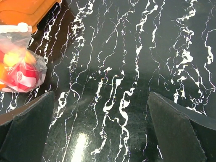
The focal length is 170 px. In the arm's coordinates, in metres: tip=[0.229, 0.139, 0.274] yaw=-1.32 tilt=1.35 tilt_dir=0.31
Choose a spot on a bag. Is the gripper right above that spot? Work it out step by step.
Bag: pixel (2, 62)
Going straight down, the gripper lands at: (131, 134)
Error right in the picture: about -0.257 m
Error up in the picture: about 0.142 m
Picture right, in the arm's axes = (cos(yaw), sin(yaw)) = (cos(-1.32), sin(-1.32)) = (0.248, -0.969)
Picture up, in the arm's axes = (-sin(yaw), cos(yaw)) = (0.969, 0.248)
Move = error right * picture right + error up * picture up = -0.257 * (0.248, -0.969) + 0.142 * (0.969, 0.248) = (0.074, 0.284) m
Goal = tip + move = (0.229, 0.139) + (0.074, 0.284) = (0.303, 0.423) m
Distance to move = sqrt(0.074^2 + 0.284^2) = 0.293 m
Lined up (within 0.02 m)? 0.293 >= 0.02, so no
